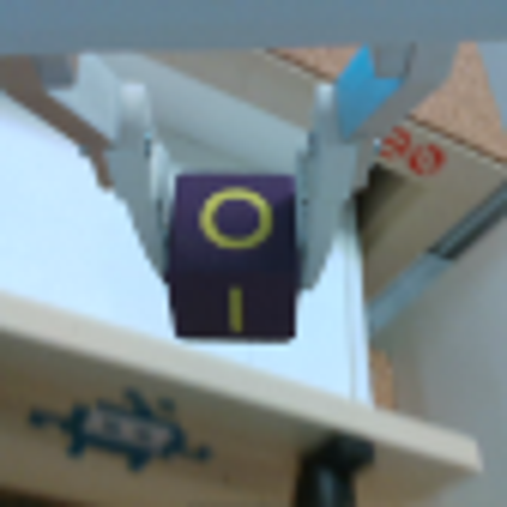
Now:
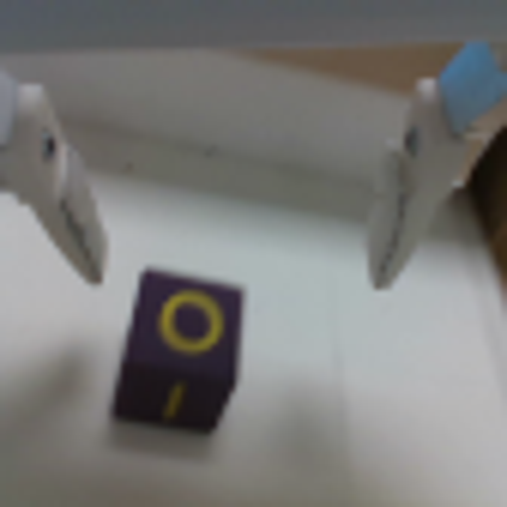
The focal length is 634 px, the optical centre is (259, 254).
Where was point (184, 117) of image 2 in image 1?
[178, 111]
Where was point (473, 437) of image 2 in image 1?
[314, 328]
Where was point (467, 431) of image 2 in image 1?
[311, 325]
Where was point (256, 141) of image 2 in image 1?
[220, 135]
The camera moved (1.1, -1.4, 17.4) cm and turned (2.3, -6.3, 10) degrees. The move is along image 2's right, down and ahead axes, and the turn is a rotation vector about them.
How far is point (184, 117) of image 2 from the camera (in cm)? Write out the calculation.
Match in image 1: (178, 111)
Lens distortion: small
Corrected for the turn = (178, 111) rotated by (-2.3, 6.3, -10) degrees = (227, 149)
Disparity in x = 227 - 184 = 43 px
Pixels from centre = 227 - 259 = -32 px
Depth = (focal length × move right - pixels from centre × move ahead) / disparity = (634 × 1.1 - (-32) × 17.4) / 43 = (697.4 - (-556.8)) / 43 = 1254.2 / 43 = 29.2 cm
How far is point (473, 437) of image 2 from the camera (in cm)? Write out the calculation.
Match in image 1: (314, 328)
Lens distortion: small
Corrected for the turn = (314, 328) rotated by (-2.3, 6.3, -10) degrees = (400, 338)
Disparity in y = 338 - 437 = -99 px
Pixels from centre = 338 - 254 = 84 px
Depth = (focal length × move down - pixels from centre × move ahead) / disparity = (634 × (-1.4) - 84 × 17.4) / (-99) = (-887.6 - 1461.6) / (-99) = -2349.2 / (-99) = 23.7 cm
